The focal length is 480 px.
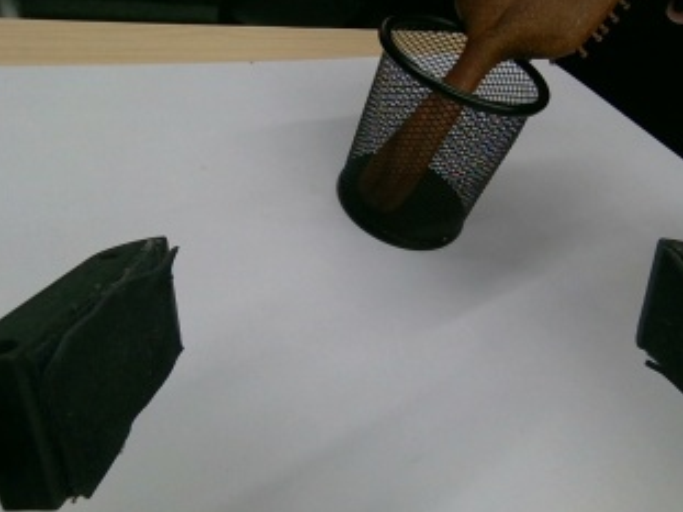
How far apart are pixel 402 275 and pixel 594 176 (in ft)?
0.799

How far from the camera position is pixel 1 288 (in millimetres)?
196

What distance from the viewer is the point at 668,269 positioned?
0.253ft

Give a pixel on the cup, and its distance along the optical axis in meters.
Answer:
(451,165), 0.232 meters

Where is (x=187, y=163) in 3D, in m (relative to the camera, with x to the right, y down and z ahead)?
(-0.085, -0.052, 0.275)

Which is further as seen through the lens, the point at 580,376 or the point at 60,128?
the point at 60,128

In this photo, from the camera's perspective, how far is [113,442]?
0.237ft

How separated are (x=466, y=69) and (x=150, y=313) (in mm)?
222

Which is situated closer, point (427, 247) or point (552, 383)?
point (552, 383)

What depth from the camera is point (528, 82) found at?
0.243 m

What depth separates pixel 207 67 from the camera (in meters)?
0.351

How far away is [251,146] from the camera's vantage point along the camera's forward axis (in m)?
0.301

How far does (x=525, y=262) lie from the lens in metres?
0.293

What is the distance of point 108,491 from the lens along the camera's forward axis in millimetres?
160

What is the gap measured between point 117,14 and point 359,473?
1.841 metres

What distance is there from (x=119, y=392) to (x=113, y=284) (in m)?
0.016

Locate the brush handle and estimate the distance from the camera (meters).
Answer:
[422,132], 0.222 meters

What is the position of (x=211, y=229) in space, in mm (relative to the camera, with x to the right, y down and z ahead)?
(-64, -13, 245)

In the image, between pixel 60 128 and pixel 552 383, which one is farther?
pixel 60 128
